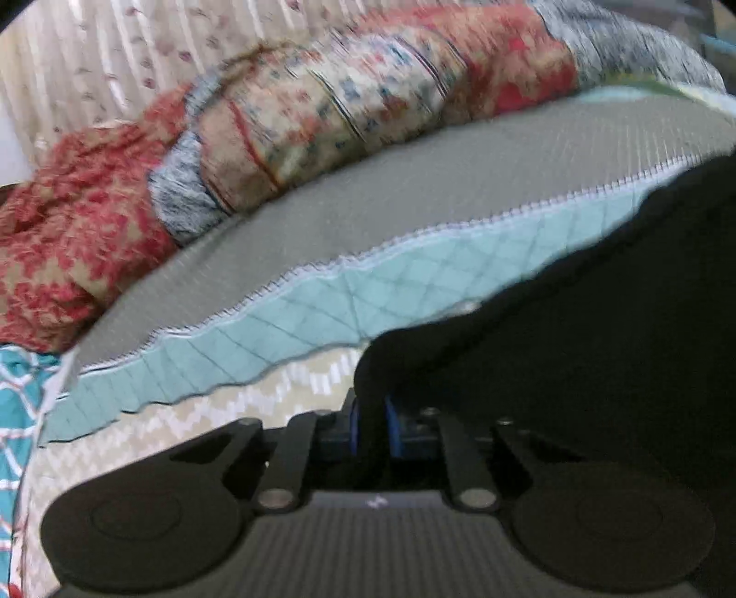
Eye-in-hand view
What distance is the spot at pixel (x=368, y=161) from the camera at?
39.7 cm
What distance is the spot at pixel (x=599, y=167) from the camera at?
26.5 cm
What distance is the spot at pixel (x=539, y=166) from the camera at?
29.4 cm
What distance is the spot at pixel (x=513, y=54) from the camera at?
35.1 cm
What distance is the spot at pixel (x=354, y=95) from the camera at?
35.2 cm
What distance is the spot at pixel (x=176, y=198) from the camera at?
36.5 cm
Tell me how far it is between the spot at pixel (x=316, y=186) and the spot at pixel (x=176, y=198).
18.4 cm
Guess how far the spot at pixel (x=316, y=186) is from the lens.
38.6 cm
